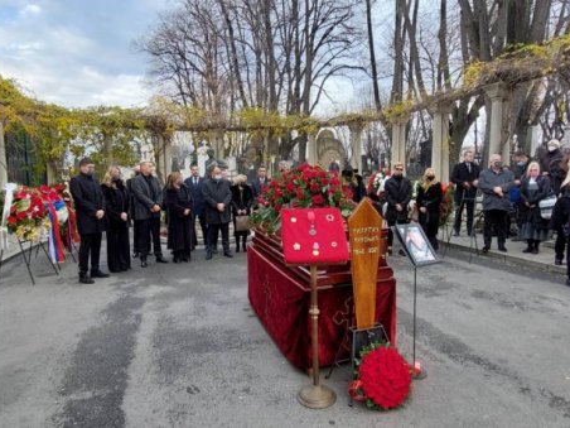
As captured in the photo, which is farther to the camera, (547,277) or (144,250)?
(144,250)

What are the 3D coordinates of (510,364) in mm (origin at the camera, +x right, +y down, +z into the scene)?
(1849, 1233, 3473)

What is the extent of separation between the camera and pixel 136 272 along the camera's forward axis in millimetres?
7184

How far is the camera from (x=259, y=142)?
1826 cm

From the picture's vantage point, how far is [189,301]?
541 cm

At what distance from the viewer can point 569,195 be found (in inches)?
238

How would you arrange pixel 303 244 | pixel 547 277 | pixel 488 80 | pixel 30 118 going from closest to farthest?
1. pixel 303 244
2. pixel 547 277
3. pixel 488 80
4. pixel 30 118

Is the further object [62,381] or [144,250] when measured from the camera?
[144,250]

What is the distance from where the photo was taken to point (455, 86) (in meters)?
10.6

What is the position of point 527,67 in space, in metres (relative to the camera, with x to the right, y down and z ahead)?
(4.95, -2.99, 8.62)

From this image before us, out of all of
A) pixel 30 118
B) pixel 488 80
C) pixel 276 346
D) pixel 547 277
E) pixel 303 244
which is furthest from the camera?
pixel 30 118

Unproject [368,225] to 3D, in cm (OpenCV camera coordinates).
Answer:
(59, 8, 297)

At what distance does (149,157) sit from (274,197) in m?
11.0

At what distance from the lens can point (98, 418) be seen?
2.76 metres

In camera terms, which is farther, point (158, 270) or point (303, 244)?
point (158, 270)

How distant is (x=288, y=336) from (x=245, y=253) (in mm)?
5238

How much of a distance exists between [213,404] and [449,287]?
407cm

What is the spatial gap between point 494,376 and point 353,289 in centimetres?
132

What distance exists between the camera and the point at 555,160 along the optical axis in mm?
7719

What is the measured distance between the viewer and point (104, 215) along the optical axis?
6.59 metres

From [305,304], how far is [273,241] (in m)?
1.14

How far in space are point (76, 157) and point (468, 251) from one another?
11.1m

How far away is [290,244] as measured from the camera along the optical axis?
9.09 ft
